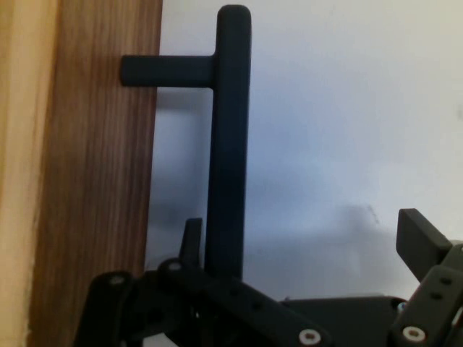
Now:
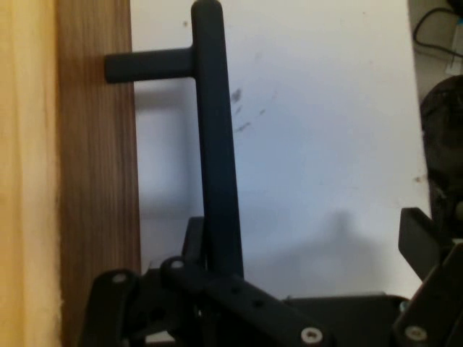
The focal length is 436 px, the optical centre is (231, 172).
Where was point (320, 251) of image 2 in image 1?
out of view
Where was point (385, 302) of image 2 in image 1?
on the gripper
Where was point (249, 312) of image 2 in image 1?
on the gripper
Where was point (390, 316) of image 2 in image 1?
on the gripper
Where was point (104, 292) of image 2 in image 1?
on the gripper
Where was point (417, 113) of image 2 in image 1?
out of view
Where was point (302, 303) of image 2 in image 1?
on the gripper
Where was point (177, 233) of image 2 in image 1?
out of view
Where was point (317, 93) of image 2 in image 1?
out of view
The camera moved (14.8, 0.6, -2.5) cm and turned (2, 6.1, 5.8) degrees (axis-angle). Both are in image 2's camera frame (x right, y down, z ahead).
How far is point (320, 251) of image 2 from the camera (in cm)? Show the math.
Match in image 1: out of view, so can't triangulate
Estimated depth: about 24.4 cm
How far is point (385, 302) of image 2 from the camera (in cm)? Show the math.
Match in image 1: it moves with the camera, so can't triangulate
Estimated depth: about 11.5 cm
